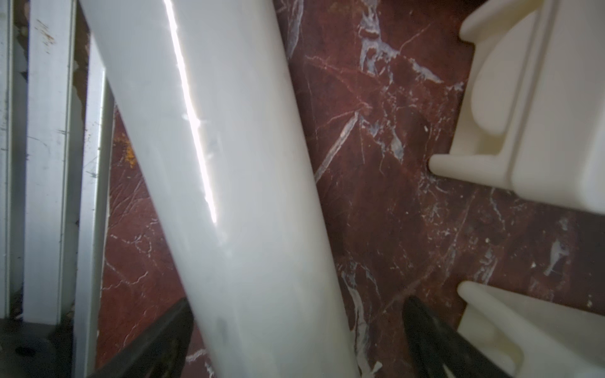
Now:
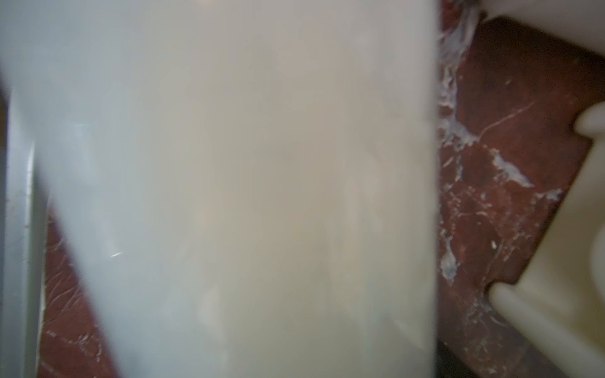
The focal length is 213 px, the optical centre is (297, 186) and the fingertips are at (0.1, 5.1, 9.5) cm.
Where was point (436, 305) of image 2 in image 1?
[394, 182]
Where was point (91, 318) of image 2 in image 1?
[144, 220]
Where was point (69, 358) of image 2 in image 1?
[127, 256]
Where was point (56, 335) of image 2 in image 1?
[117, 237]
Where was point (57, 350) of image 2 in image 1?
[118, 250]
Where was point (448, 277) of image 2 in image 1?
[399, 157]
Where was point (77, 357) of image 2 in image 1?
[133, 254]
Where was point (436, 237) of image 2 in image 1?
[384, 127]
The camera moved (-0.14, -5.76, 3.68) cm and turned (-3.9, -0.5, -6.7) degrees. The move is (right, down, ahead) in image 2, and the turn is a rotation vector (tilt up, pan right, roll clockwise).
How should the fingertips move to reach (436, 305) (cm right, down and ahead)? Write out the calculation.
In image 1: (394, 182)
Lens distortion: small
Corrected for the turn = (394, 182) rotated by (3.9, 0.5, 6.7) degrees = (397, 179)
Parallax in y = 179 - 305 = -126 px
Pixels from centre = 179 - 186 = -7 px
Depth = (focal length * move down - pixels from centre * move ahead) / parallax = (213 * (-5.76) - (-7) * 3.68) / (-126) = (-1226.88 - (-25.76)) / (-126) = -1201.12 / (-126) = 9.5 cm
Right of the camera: about 6.2 cm
Down from the camera: about 5.0 cm
From the fingertips = (right, down, depth) - fingertips = (6.2, 5.0, 9.5) - (0.1, 5.1, 9.5) = (6.1, -0.1, 0.0) cm
If I closed now, would that point be between the fingertips? no
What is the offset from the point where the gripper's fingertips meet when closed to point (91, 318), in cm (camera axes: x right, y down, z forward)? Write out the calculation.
In image 1: (144, 220)
Lens distortion: small
Corrected for the turn = (144, 220) rotated by (3.9, 0.5, 6.7) degrees = (146, 187)
Parallax in y = 187 - 318 = -131 px
Pixels from centre = 187 - 186 = 1 px
Depth = (focal length * move down - pixels from centre * move ahead) / parallax = (213 * (-5.76) - 1 * 3.68) / (-131) = (-1226.88 - 3.68) / (-131) = -1230.56 / (-131) = 9.4 cm
Right of the camera: about -9.1 cm
Down from the camera: about 5.5 cm
From the fingertips = (right, down, depth) - fingertips = (-9.1, 5.5, 9.4) - (0.1, 5.1, 9.5) = (-9.2, 0.4, -0.1) cm
If I closed now, would that point be between the fingertips? no
